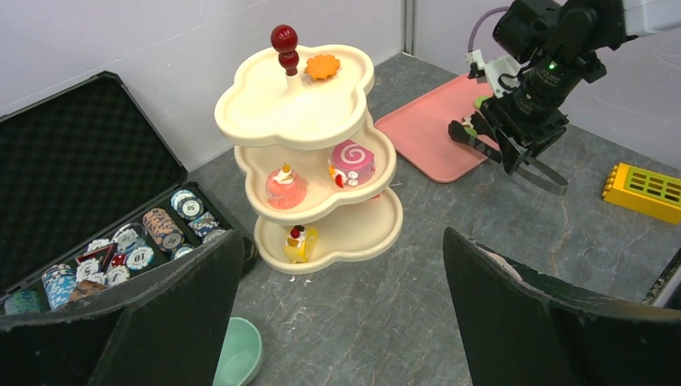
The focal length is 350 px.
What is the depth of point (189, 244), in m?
0.54
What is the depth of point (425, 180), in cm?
62.8
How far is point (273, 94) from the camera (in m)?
0.43
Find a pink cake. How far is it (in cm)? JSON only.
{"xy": [351, 168], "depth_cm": 44.9}
